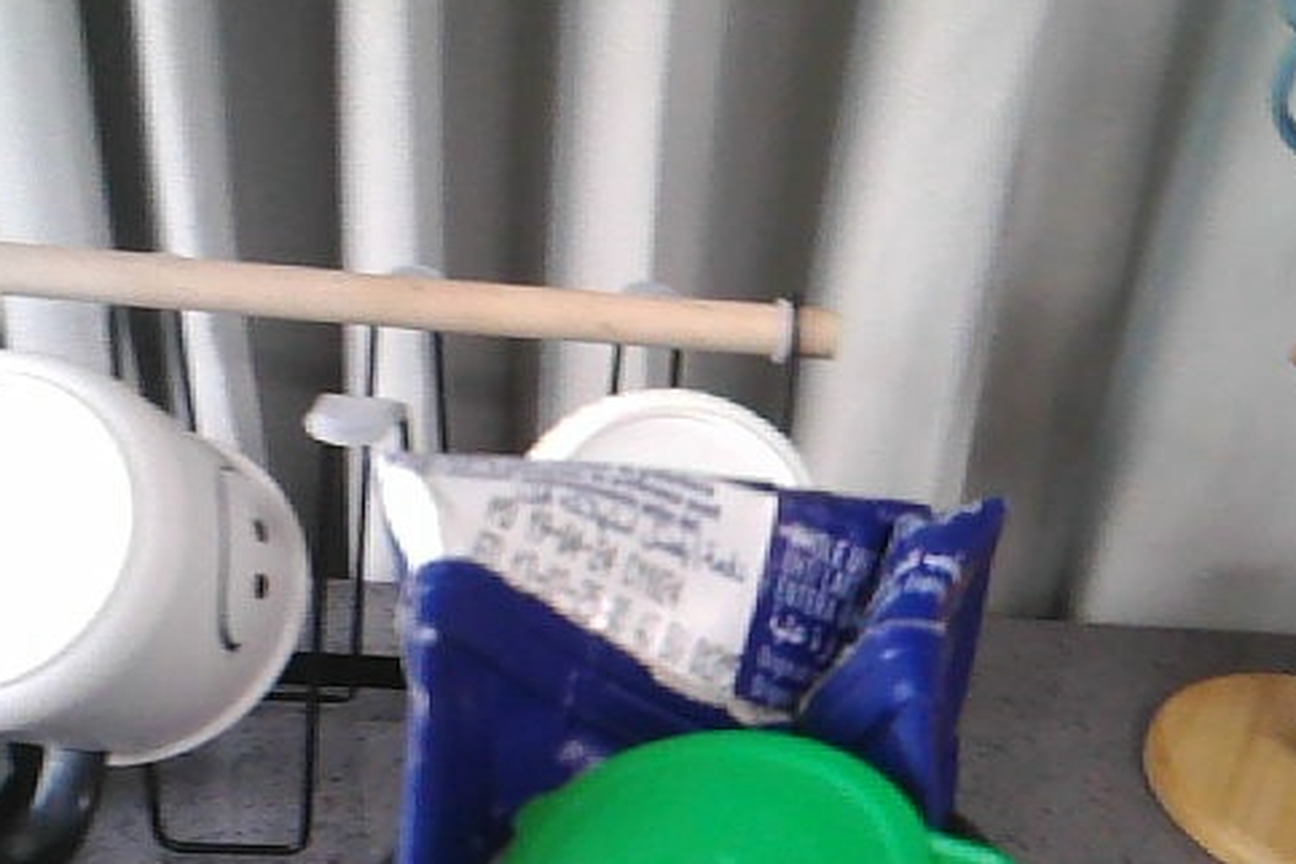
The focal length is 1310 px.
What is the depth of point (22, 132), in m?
0.446
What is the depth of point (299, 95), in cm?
47.7
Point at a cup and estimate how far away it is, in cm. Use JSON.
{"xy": [84, 578], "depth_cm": 29.1}
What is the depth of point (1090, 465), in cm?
55.3
